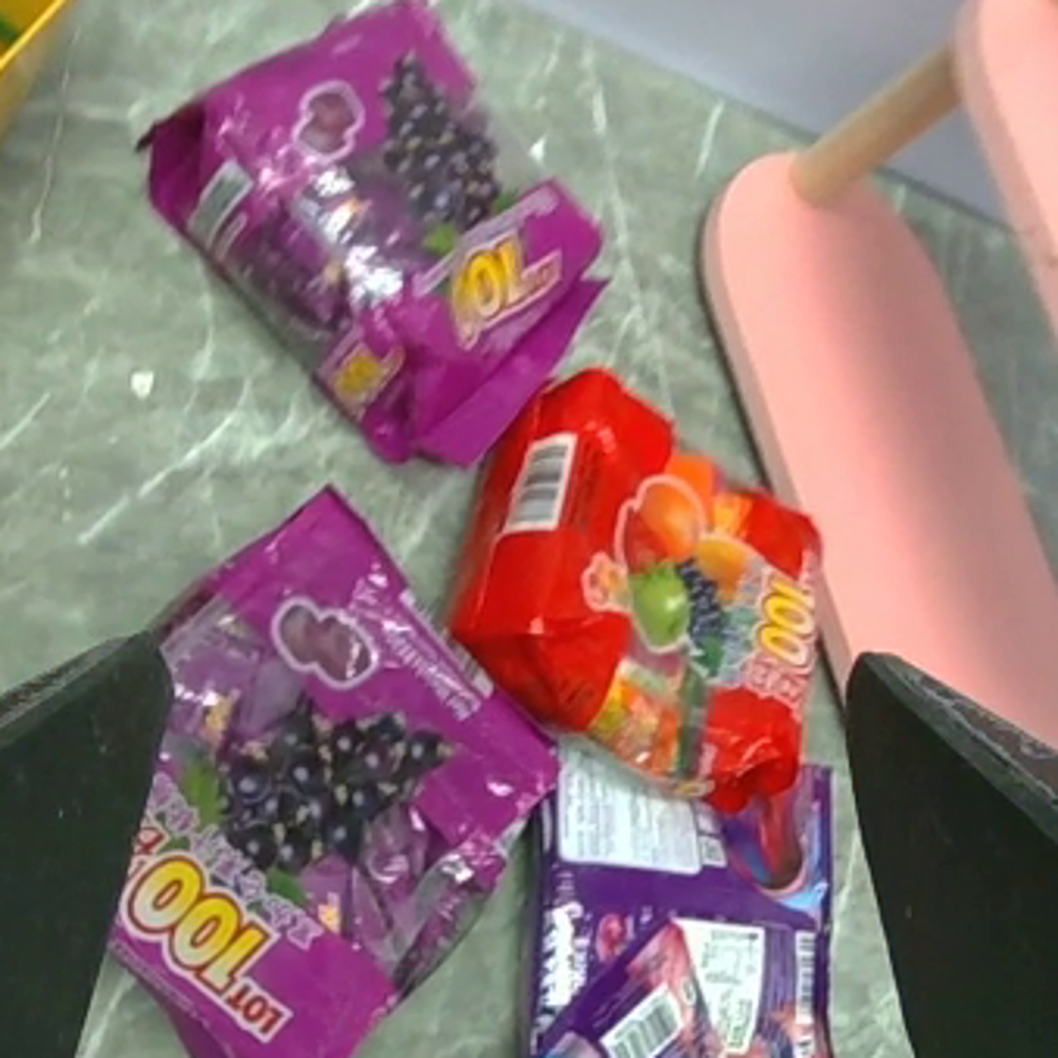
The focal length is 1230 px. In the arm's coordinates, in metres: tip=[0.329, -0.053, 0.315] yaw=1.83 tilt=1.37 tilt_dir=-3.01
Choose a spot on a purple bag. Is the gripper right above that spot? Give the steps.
Purple bag: pixel (341, 176)
Where the gripper would land: (12, 930)
Gap right in the picture ≈ 0.049 m
Gap up in the picture ≈ 0.265 m
Picture right, in the arm's axes = (cos(yaw), sin(yaw)) = (cos(1.83), sin(1.83)) = (-0.256, 0.967)
Picture up, in the arm's axes = (-sin(yaw), cos(yaw)) = (-0.967, -0.256)
Move = gap right · picture right + gap up · picture up = 0.049 · (-0.256, 0.967) + 0.265 · (-0.967, -0.256) = (-0.269, -0.020) m
Goal = tip + move = (0.329, -0.053) + (-0.269, -0.020) = (0.060, -0.073) m
Length of the move = √((-0.269)² + (-0.020)²) = 0.270 m
Lined up (within 0.02 m)? 0.270 ≥ 0.02, so no
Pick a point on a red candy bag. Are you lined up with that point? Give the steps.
Red candy bag: pixel (638, 597)
Where the gripper would land: (12, 930)
Gap right in the picture ≈ 0.196 m
Gap up in the picture ≈ 0.136 m
Picture right, in the arm's axes = (cos(yaw), sin(yaw)) = (cos(1.83), sin(1.83)) = (-0.256, 0.967)
Picture up, in the arm's axes = (-sin(yaw), cos(yaw)) = (-0.967, -0.256)
Move = gap right · picture right + gap up · picture up = 0.196 · (-0.256, 0.967) + 0.136 · (-0.967, -0.256) = (-0.182, 0.155) m
Goal = tip + move = (0.329, -0.053) + (-0.182, 0.155) = (0.147, 0.102) m
Length of the move = √((-0.182)² + 0.155²) = 0.239 m
Lined up (within 0.02 m)? 0.239 ≥ 0.02, so no
